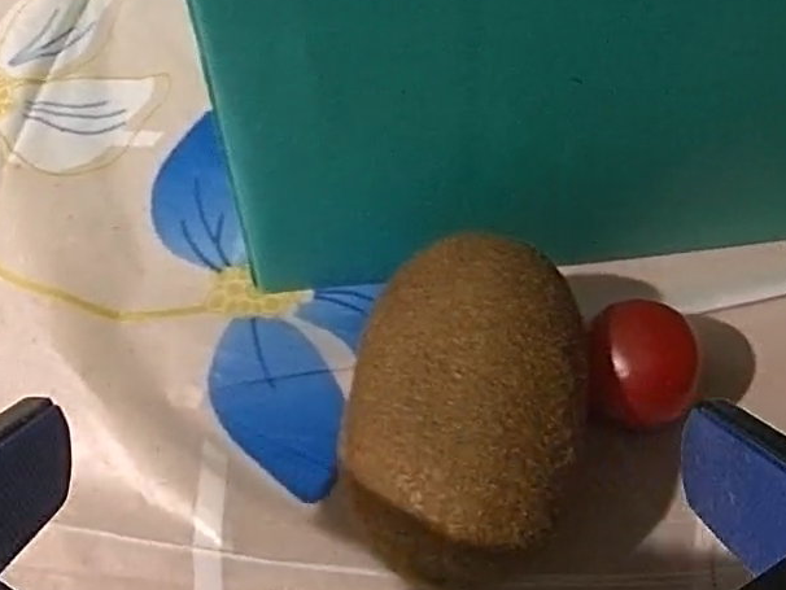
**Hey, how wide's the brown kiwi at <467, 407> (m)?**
My estimate is 0.042 m.

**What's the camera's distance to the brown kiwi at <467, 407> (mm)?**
Around 165 mm.

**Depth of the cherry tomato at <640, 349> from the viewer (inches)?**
Somewhere near 7.4 in.

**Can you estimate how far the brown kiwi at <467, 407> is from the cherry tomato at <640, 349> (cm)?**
That's roughly 4.4 cm.

